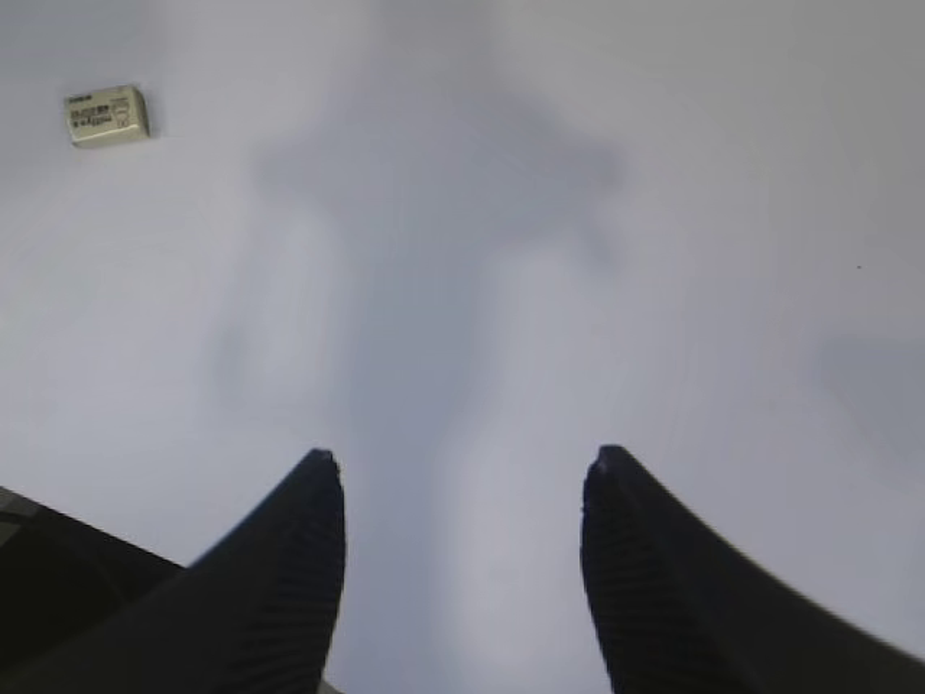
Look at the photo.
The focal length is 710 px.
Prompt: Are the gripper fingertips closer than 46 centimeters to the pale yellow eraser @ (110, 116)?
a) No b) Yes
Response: b) Yes

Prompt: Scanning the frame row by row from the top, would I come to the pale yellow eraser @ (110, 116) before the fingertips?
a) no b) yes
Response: b) yes

